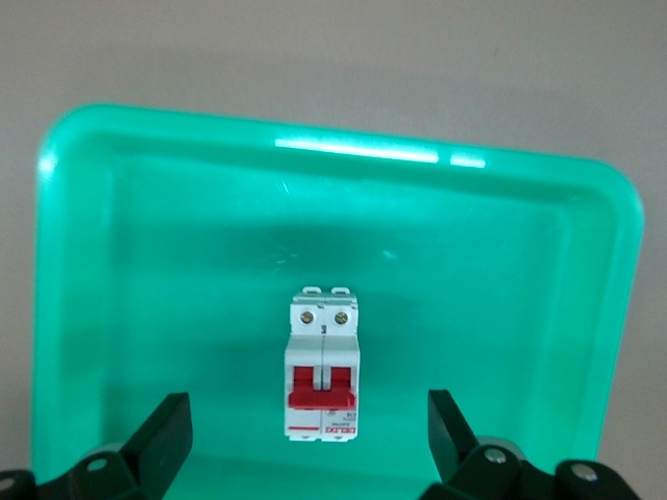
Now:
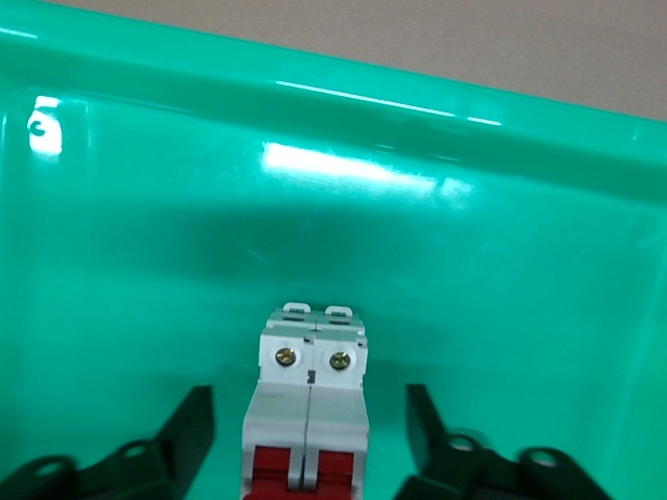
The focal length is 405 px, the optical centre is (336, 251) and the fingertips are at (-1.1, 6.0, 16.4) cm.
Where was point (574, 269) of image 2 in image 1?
[502, 253]
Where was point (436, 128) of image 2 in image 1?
[399, 166]
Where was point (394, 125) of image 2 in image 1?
[372, 166]
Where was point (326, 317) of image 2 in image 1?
[332, 294]
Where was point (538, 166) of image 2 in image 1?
[469, 184]
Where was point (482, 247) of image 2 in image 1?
[436, 241]
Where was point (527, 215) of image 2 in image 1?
[466, 217]
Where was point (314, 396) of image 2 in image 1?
[326, 339]
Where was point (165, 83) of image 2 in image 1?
[216, 149]
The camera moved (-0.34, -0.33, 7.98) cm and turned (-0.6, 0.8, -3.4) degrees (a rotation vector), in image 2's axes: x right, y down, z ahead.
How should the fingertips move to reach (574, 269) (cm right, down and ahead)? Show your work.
In image 1: (502, 253)
Lens distortion: small
With the camera's turn undone = (502, 253) rotated by (0.6, -0.8, 3.4) degrees = (495, 258)
Parallax in x = 495 - 574 = -79 px
Pixels from centre = 495 - 336 = 159 px
Depth = (focal length * move right - pixels from centre * move ahead) / parallax = (405 * (-0.34) - 159 * 7.98) / (-79) = (-137.7 - 1268.82) / (-79) = -1406.52 / (-79) = 17.8 cm
Right of the camera = (x - centre x) * depth / focal length = (574 - 336) * 17.8 / 405 = 10.5 cm
Down from the camera = (y - centre y) * depth / focal length = (269 - 251) * 17.8 / 405 = 0.8 cm
From the fingertips = (right, down, depth) - fingertips = (10.5, 0.8, 17.8) - (-1.1, 6.0, 16.4) = (11.6, -5.2, 1.4) cm
Would closing now pinch that exact spot? no
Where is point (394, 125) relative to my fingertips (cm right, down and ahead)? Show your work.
In image 1: (372, 166)
Lens distortion: small
With the camera's turn undone = (372, 166) rotated by (0.6, -0.8, 3.4) degrees = (371, 164)
Parallax in y = 164 - 125 = 39 px
Pixels from centre = 164 - 251 = -87 px
Depth = (focal length * move down - pixels from centre * move ahead) / parallax = (405 * (-0.33) - (-87) * 7.98) / 39 = (-133.65 - (-694.26)) / 39 = 560.61 / 39 = 14.4 cm
Right of the camera = (x - centre x) * depth / focal length = (394 - 336) * 14.4 / 405 = 2.1 cm
Down from the camera = (y - centre y) * depth / focal length = (125 - 251) * 14.4 / 405 = -4.5 cm
From the fingertips = (right, down, depth) - fingertips = (2.1, -4.5, 14.4) - (-1.1, 6.0, 16.4) = (3.2, -10.5, -2.0) cm
Would closing now pinch that exact spot? no
